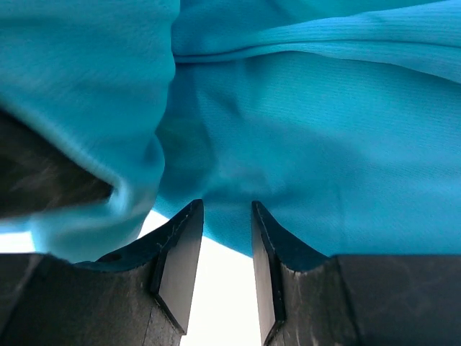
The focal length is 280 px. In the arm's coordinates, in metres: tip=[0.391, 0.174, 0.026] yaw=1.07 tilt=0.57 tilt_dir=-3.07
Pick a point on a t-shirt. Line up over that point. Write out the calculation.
T-shirt: pixel (288, 144)
Going straight down, the gripper lands at: (228, 203)
Error right in the image ~ 0.030 m
Error up in the image ~ 0.036 m
Image right, in the arm's axes = (cos(yaw), sin(yaw)) = (cos(1.07), sin(1.07)) = (0.480, 0.877)
Image up, in the arm's axes = (-sin(yaw), cos(yaw)) = (-0.877, 0.480)
Move = error right * image right + error up * image up = 0.030 * (0.480, 0.877) + 0.036 * (-0.877, 0.480) = (-0.017, 0.044) m
Target = tip + move = (0.391, 0.174) + (-0.017, 0.044) = (0.374, 0.218) m
Length of the move = sqrt((-0.017)**2 + 0.044**2) = 0.047 m
Lined up to begin with (within 0.02 m)? 0.047 >= 0.02, so no
